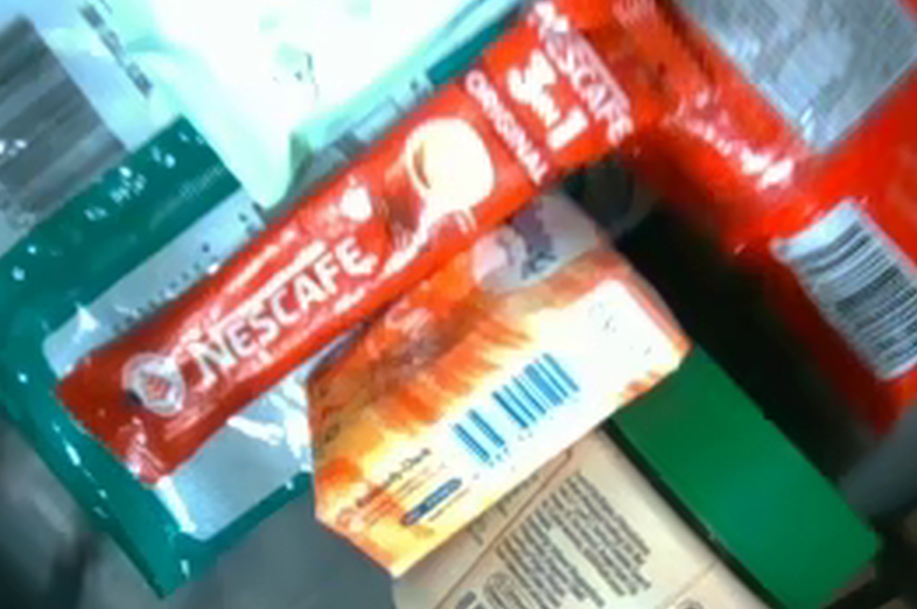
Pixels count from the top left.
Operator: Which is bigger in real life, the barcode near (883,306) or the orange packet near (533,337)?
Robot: the orange packet
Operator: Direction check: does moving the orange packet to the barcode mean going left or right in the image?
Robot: right
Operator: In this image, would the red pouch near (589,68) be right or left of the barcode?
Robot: left
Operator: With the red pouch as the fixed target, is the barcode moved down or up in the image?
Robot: up
